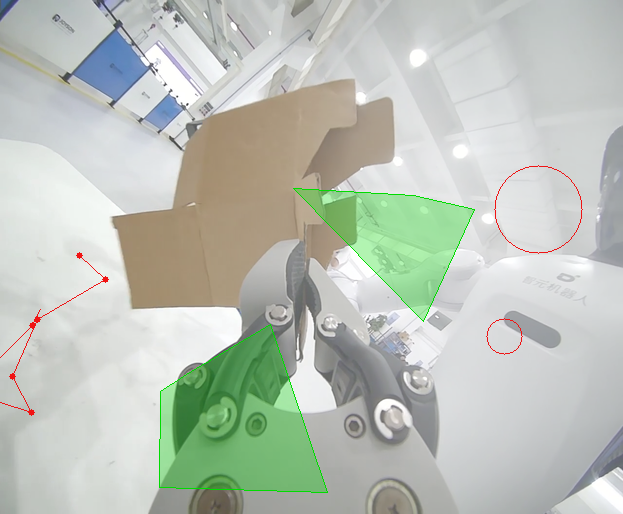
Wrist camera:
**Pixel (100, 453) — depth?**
About 194 mm.

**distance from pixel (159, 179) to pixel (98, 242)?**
Around 3663 mm, point to point.

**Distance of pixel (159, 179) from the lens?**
Maybe 3372 mm.

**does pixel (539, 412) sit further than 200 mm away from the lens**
yes

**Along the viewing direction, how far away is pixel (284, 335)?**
The camera is 83 mm from pixel (284, 335).

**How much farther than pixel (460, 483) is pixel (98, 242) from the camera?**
My estimate is 139 mm.

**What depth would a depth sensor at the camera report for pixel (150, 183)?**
Looks like 2963 mm.

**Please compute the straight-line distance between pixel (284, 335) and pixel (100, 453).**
~259 mm

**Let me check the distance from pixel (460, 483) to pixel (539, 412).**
Straight line: 126 mm.

